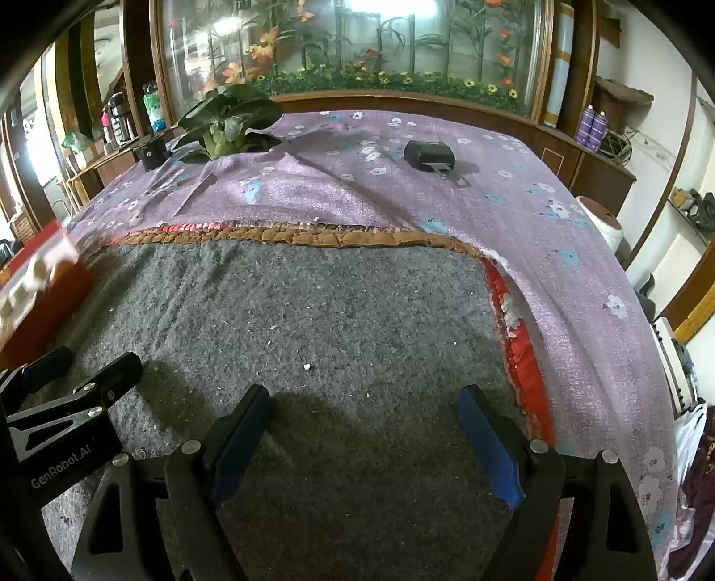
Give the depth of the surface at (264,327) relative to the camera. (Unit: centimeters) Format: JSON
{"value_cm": 14.0}

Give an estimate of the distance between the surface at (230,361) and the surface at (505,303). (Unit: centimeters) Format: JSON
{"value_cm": 15.1}

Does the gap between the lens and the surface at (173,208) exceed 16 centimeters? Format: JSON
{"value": true}

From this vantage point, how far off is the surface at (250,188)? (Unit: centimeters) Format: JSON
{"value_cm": 22.6}

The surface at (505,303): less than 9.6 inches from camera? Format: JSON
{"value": true}

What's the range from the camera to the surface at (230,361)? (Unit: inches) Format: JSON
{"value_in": 5.0}

